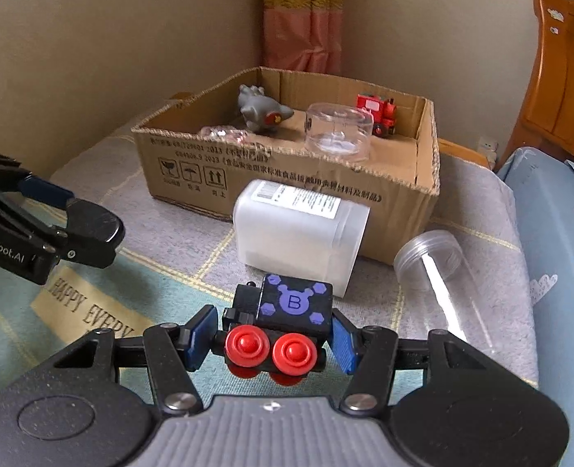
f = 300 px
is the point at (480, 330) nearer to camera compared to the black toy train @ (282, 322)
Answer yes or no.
no
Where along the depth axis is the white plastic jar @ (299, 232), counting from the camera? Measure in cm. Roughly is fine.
19 cm
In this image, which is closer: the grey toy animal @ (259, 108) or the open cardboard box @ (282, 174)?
the open cardboard box
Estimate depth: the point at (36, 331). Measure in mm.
171 mm
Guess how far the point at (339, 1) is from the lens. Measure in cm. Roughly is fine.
73 cm
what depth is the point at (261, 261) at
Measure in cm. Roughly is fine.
21 cm
